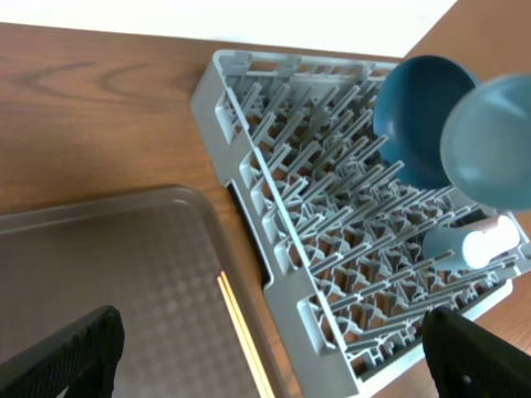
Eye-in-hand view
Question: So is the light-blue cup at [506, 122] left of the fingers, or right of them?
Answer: right

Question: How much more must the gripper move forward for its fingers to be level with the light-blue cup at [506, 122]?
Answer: about 0.250 m

